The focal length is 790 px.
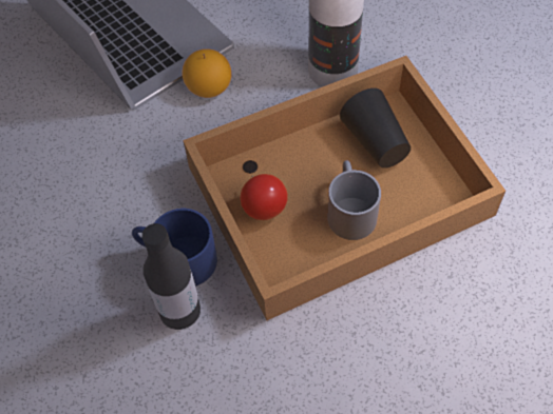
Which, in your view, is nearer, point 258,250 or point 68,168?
point 258,250

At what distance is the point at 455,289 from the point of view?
1172mm

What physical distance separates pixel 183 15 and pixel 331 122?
0.36 m

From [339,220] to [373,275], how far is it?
98 millimetres

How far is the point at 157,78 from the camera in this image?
1.38m

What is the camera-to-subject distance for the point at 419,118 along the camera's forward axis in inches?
52.35

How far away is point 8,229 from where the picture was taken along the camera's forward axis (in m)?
1.25

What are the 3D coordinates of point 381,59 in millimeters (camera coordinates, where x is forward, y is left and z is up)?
(1407, -188, 265)

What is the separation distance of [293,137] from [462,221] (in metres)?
0.32

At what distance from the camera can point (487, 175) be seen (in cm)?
118.5

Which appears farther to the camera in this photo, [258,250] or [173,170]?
[173,170]

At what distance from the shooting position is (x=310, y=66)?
1.36 meters

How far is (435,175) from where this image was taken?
1273 mm

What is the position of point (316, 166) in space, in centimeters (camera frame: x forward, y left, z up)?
(128.8, -6.5, 6.5)

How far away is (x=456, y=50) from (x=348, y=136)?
0.28m

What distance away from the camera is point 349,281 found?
3.870 ft

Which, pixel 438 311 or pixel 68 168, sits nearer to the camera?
pixel 438 311
